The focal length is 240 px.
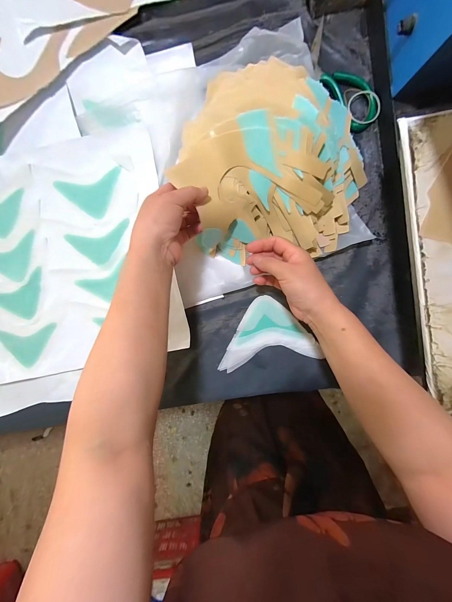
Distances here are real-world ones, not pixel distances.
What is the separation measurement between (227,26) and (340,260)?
0.415 metres

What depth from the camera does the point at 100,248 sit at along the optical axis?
42.2cm

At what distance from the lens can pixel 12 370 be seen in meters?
0.451

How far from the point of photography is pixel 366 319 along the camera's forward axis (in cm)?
42.7

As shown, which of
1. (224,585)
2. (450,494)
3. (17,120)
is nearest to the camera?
(224,585)

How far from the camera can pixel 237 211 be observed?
1.192 ft

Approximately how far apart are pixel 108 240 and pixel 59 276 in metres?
0.112

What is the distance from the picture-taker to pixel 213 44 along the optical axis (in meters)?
0.385

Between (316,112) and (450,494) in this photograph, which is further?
(316,112)

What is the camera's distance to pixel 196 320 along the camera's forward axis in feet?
1.461

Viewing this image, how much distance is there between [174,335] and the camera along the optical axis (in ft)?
1.333

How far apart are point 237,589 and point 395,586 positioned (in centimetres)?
10.7

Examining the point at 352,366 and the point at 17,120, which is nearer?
the point at 352,366

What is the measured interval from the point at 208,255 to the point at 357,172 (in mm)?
283

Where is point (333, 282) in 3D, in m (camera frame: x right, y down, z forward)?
(0.188, -0.032, 0.421)

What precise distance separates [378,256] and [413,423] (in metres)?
0.277

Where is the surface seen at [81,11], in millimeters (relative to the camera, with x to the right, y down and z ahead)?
(-231, -465, 383)

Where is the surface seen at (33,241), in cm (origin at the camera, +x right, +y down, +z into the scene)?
(-34.1, -10.5, 42.6)

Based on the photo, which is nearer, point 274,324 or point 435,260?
point 435,260

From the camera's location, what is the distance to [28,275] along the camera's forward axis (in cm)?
43.7

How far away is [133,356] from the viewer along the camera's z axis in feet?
0.781

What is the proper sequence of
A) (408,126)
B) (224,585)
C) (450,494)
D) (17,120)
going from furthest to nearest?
(17,120)
(408,126)
(450,494)
(224,585)

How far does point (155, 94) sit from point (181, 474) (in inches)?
63.61
